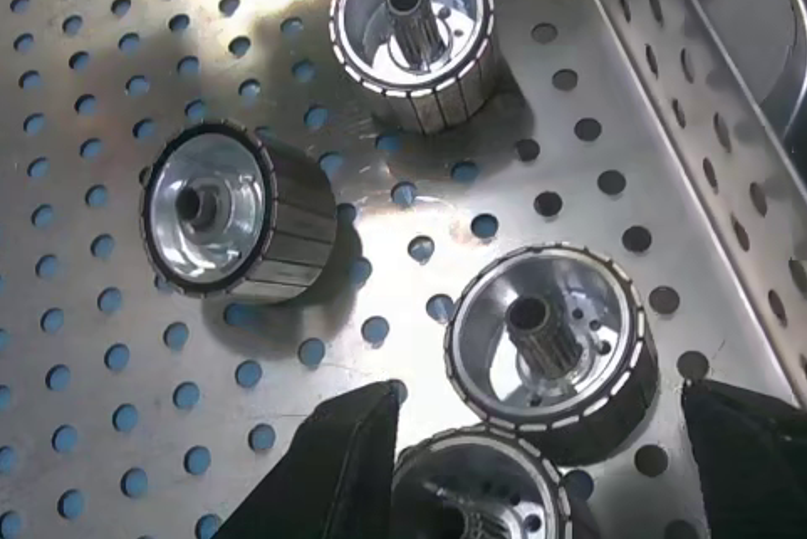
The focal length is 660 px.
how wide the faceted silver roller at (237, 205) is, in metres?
0.039 m.

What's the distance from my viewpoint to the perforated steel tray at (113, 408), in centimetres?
14.9 cm.

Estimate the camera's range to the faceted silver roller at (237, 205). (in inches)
5.2 in.

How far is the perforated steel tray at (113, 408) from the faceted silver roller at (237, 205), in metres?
0.057 m.

